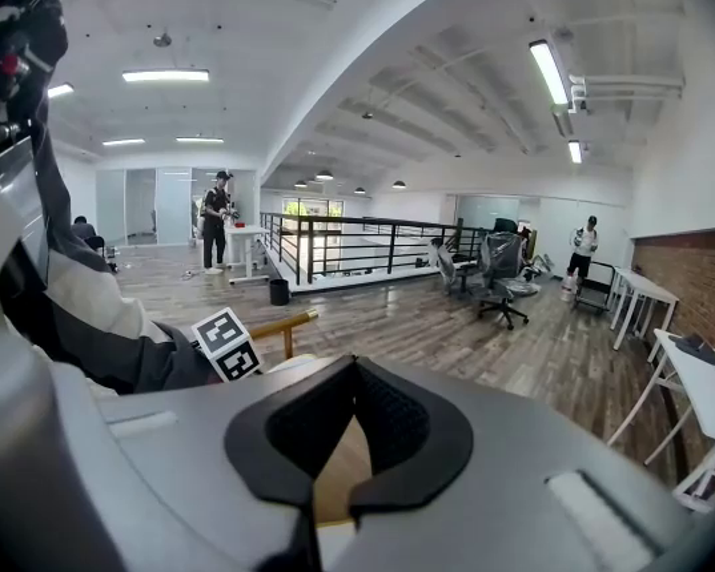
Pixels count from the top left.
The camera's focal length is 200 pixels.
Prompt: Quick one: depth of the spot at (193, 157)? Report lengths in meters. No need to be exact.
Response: I'd estimate 3.97m.

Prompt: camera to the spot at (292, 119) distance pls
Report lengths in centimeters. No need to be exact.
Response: 225cm or so.

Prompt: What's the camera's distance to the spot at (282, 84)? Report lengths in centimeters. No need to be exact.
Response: Depth: 249cm.

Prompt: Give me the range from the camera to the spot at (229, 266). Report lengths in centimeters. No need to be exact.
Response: 335cm.

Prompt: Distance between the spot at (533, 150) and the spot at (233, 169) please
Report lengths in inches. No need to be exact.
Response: That's roughly 327in.

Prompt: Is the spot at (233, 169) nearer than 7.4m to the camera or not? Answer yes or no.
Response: Yes.

